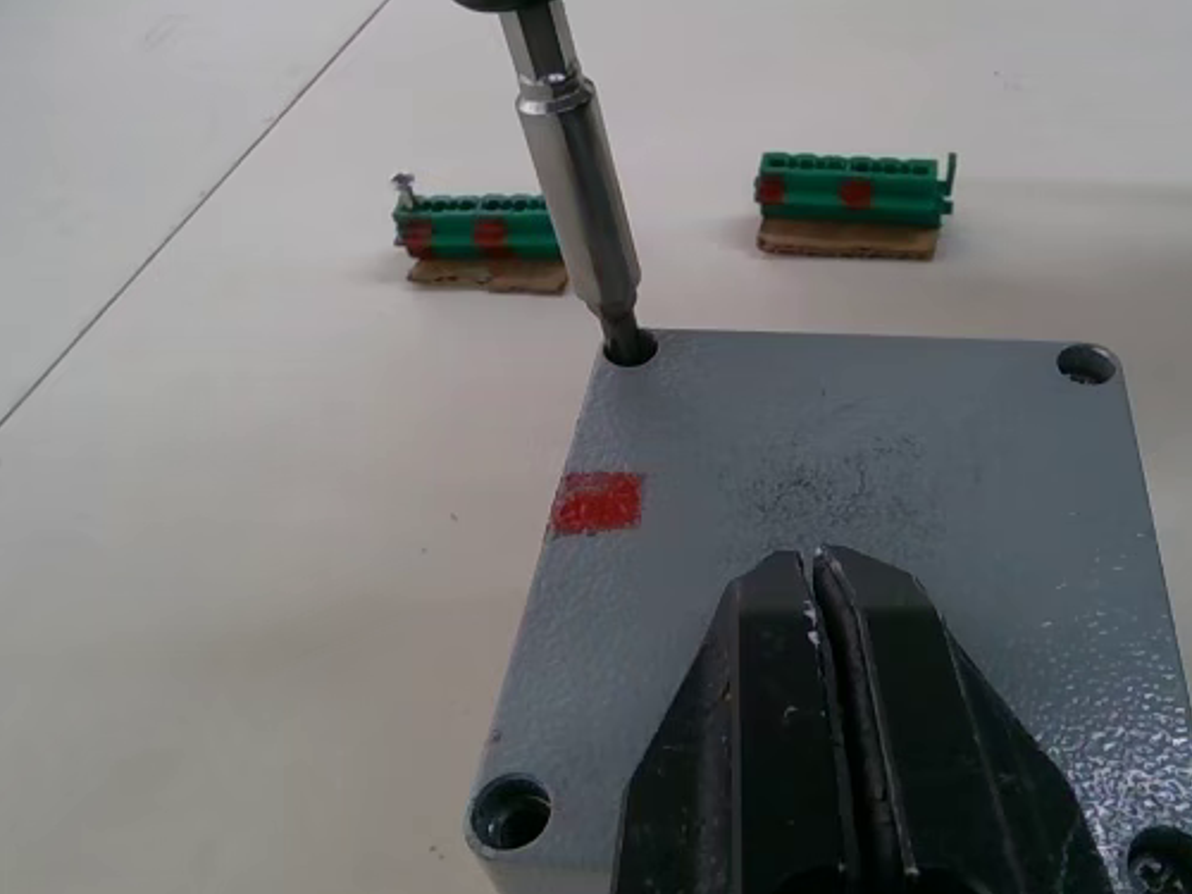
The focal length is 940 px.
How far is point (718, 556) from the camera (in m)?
0.110
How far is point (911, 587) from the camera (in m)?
0.090
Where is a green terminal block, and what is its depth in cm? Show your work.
Position in the image: (799, 187)
Edges: (756, 190), (950, 190)
Span in pixels = 950 - 756 = 194 px
Real span: about 4.4 cm
Depth = focal length * real span / span in pixels = 940 * 4.4 / 194 = 21.3 cm
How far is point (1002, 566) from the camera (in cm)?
10.7
